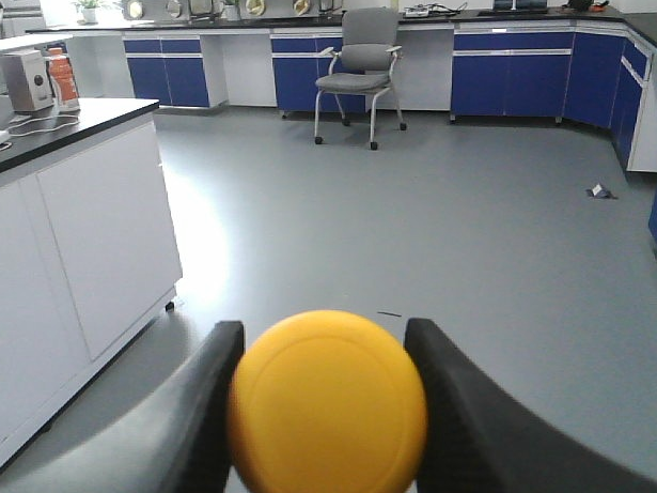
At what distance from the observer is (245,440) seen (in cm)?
9.6

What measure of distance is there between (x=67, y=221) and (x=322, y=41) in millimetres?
3134

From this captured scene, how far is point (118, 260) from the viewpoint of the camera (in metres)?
1.711

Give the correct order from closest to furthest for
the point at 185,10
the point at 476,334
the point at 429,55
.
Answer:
the point at 476,334 < the point at 429,55 < the point at 185,10

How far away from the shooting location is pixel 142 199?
5.834 ft

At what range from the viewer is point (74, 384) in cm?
160.9

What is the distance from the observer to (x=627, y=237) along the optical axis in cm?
233.3

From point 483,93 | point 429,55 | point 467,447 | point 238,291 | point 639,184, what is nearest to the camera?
point 467,447

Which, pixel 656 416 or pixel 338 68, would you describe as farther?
pixel 338 68

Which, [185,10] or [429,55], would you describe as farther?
[185,10]

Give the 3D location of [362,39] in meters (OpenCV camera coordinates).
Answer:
(0.254, -1.540, 3.885)

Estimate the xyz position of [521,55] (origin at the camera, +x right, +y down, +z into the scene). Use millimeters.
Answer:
(1369, -1357, 3734)

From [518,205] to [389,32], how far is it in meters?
1.819

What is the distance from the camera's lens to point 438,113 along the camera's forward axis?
440.3 cm

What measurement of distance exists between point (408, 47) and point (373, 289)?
112.51 inches

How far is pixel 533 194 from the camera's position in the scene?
2.799m

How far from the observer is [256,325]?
6.296 ft

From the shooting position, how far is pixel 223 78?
4834 mm

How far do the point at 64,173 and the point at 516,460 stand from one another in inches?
62.00

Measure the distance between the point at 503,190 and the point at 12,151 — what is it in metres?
2.326

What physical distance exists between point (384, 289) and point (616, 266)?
0.937 metres

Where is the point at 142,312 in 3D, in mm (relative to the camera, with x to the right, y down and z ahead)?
(-656, 234, 1878)
